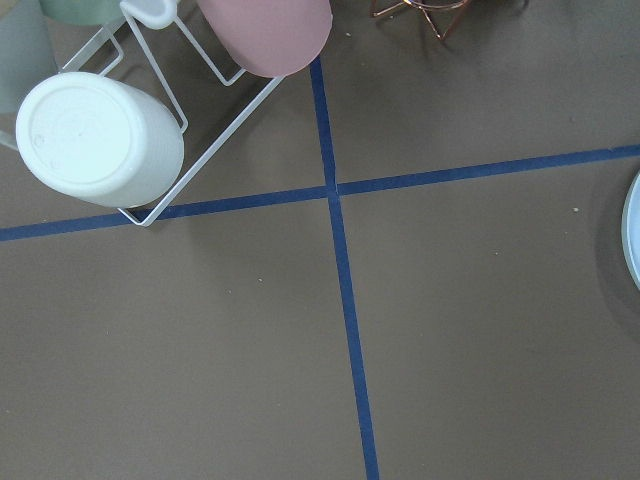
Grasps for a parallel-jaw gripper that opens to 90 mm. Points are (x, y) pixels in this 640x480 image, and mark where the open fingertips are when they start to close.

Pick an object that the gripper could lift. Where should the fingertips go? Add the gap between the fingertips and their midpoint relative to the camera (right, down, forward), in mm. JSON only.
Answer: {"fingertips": [[63, 214], [148, 76]], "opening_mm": 82, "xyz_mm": [-108, -50, 235]}

